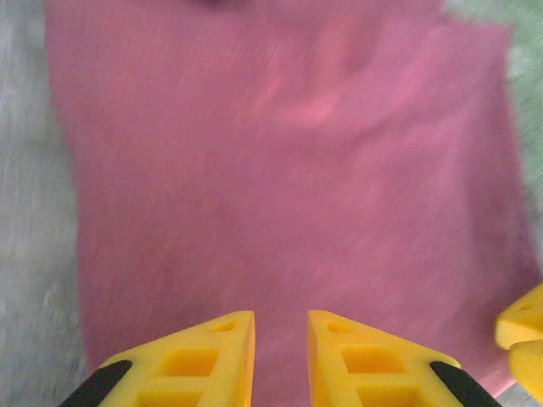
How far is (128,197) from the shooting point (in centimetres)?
12.0

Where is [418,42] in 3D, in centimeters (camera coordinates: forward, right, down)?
(21.5, 9.3, -10.5)

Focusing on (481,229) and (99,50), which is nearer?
(99,50)

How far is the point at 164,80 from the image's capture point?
13.3 centimetres

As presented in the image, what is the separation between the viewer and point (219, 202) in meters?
0.134

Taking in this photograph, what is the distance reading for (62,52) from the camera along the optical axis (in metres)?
0.118

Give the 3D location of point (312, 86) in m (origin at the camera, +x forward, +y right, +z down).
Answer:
(0.167, 0.019, -0.059)

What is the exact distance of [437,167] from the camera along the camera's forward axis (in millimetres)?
199

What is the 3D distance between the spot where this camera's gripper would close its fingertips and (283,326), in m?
0.047

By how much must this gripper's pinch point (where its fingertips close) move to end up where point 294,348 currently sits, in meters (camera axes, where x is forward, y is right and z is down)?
(0.045, 0.007, 0.025)

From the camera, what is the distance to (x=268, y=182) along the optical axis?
0.146m

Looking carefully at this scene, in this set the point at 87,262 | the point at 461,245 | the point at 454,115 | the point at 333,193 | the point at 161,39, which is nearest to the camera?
the point at 87,262

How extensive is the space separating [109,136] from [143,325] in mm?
68

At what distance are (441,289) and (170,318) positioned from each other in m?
0.139

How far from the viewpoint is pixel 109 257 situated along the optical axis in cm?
11.4

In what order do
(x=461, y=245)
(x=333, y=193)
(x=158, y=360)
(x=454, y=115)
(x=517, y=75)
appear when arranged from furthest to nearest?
(x=517, y=75)
(x=454, y=115)
(x=461, y=245)
(x=333, y=193)
(x=158, y=360)

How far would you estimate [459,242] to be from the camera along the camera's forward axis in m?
0.194

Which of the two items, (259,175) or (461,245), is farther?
(461,245)

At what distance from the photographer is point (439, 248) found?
0.185m

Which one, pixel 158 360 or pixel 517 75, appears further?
pixel 517 75

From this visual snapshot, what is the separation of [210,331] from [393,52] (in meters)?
0.195

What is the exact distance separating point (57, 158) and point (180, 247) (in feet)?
0.168

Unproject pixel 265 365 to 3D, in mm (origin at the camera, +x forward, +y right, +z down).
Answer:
(131, -4, 64)

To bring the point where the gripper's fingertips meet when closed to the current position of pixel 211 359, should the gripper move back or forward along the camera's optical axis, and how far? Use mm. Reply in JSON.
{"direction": "back", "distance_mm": 23}

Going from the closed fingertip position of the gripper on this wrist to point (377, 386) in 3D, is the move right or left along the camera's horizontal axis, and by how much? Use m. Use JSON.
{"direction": "right", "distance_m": 0.016}

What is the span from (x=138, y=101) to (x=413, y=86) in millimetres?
161
